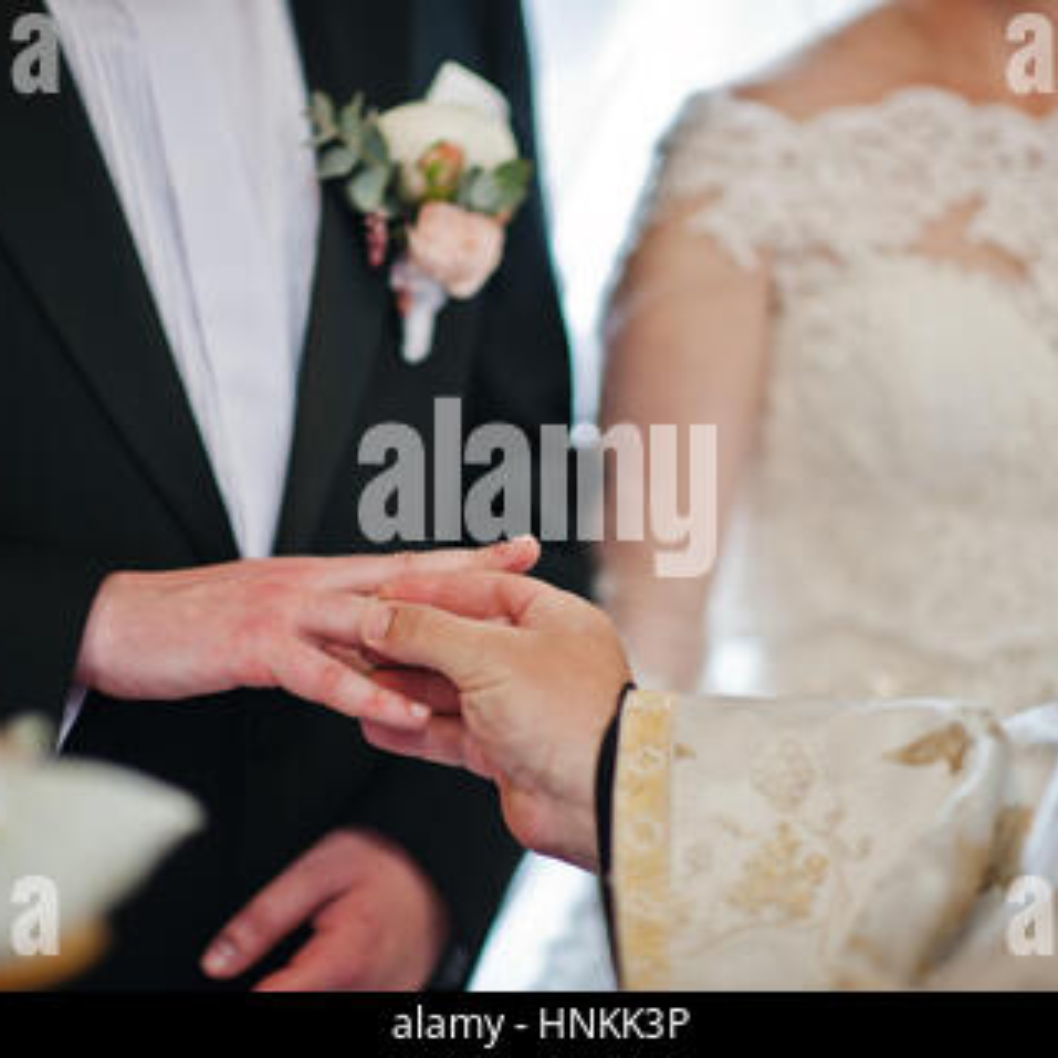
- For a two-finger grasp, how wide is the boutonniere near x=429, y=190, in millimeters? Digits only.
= 87
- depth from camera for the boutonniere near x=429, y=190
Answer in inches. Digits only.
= 36.0
